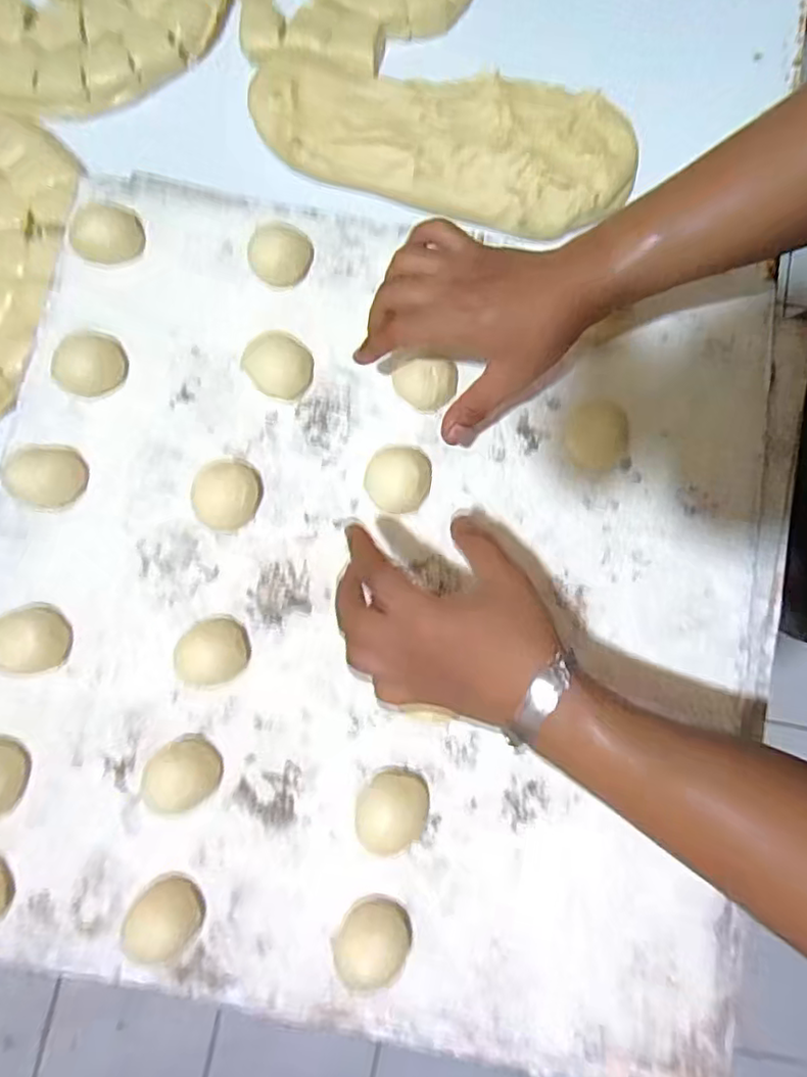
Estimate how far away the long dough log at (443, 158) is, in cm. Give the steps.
Edges: (248, 111), (634, 180)
True span ≈ 36.3 cm
Span in the image = √((634 − 248)² + (180 − 111)²) = 392 px
Focal length ≈ 650 px
Distance from the camera = focal length × true span ÷ span in the image = 650 × 36.3 ÷ 392 = 60.2 cm
